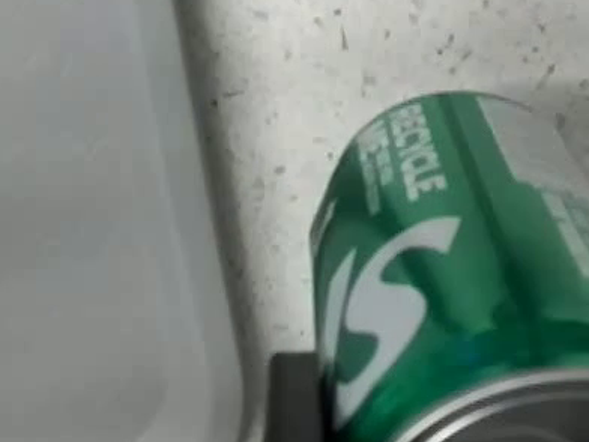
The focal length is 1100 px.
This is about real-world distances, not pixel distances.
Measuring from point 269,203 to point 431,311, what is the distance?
0.138 metres

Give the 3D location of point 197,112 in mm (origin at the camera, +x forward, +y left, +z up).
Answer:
(264, 23, 26)

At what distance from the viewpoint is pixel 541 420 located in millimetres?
132

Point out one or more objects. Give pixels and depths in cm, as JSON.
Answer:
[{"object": "green Sprite can", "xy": [496, 230], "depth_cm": 15.7}]

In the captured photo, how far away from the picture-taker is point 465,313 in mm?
142

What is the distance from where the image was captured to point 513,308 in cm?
14.0

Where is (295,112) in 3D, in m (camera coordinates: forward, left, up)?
(0.270, 0.000, 0.026)

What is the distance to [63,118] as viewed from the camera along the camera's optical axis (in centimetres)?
26.4

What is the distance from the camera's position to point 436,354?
0.138 m

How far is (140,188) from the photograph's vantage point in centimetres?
27.3

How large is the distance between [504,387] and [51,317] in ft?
0.589

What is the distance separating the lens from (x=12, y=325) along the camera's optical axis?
0.940ft

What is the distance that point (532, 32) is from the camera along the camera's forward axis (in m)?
0.267
